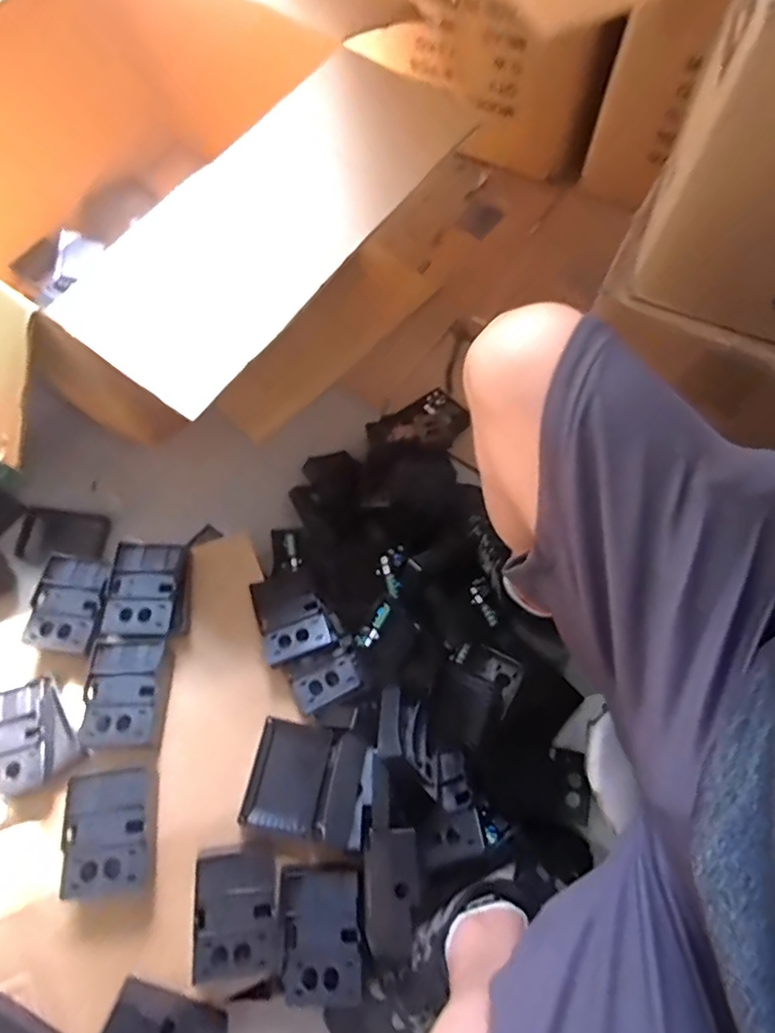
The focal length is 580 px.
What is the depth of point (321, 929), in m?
0.648
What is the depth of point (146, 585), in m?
0.771
